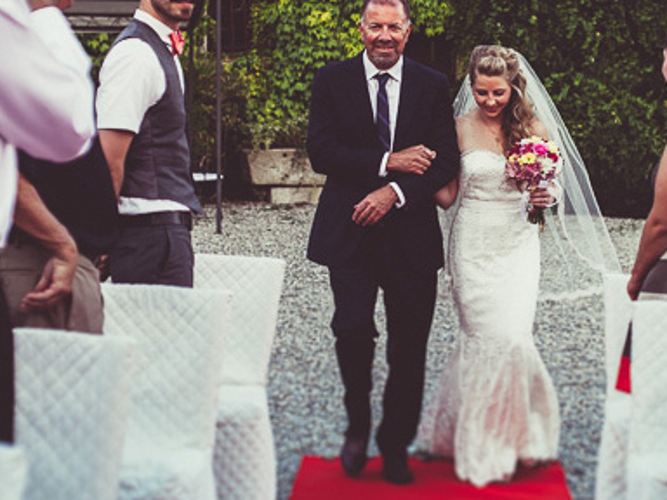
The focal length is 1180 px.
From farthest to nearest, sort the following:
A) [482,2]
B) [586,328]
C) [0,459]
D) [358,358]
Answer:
[482,2] → [586,328] → [358,358] → [0,459]

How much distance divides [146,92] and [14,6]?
185 centimetres

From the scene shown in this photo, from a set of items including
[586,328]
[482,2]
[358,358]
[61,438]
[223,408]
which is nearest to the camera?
[61,438]

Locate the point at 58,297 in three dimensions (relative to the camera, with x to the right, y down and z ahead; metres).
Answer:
(-0.69, 0.12, 3.03)

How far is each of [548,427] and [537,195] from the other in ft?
3.33

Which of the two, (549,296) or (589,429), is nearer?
(589,429)

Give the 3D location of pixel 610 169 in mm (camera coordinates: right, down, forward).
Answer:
(3500, -1021, 14715)

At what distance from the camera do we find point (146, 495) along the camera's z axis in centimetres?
325

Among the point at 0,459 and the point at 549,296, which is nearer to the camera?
the point at 0,459

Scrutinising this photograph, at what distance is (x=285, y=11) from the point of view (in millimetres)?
16126

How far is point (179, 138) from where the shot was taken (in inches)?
167

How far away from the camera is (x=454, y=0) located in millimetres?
15603

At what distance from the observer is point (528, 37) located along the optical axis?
1495cm

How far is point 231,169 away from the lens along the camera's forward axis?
15.9 metres

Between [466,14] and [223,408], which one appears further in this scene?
[466,14]

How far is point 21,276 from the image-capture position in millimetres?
3004

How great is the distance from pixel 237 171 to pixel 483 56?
10777 millimetres

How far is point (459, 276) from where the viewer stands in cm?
515

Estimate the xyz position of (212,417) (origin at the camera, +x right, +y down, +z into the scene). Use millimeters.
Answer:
(-356, 497, 3551)

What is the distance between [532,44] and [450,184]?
1020cm

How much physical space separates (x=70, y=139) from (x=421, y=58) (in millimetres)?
14413

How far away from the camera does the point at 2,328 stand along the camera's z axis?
2.27 metres

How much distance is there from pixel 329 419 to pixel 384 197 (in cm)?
149
